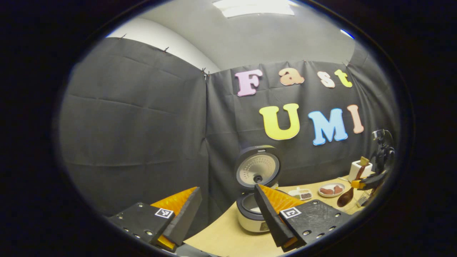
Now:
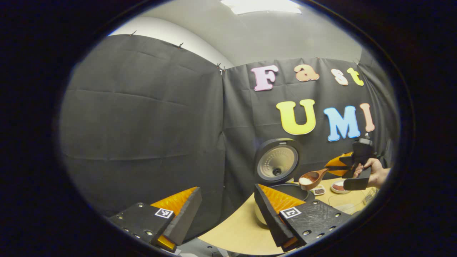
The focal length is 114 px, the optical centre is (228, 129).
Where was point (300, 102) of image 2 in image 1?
[284, 106]
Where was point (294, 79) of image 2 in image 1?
[278, 83]
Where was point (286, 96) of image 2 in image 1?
[269, 101]
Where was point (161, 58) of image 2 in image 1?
[146, 64]
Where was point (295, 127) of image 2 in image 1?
[278, 132]
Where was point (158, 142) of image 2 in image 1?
[141, 149]
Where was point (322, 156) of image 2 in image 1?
[306, 160]
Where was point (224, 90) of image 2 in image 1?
[207, 96]
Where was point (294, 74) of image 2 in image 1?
[278, 78]
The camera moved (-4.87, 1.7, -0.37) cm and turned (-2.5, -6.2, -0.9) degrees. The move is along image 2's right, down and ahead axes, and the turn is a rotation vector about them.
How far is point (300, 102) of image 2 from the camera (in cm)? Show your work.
Same point in image 1: (284, 106)
Lens distortion: too large to triangulate
Depth by eye ≈ 83.5 cm
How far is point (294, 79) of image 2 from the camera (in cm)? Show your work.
Same point in image 1: (278, 83)
Lens distortion: too large to triangulate
Depth by eye ≈ 89.4 cm
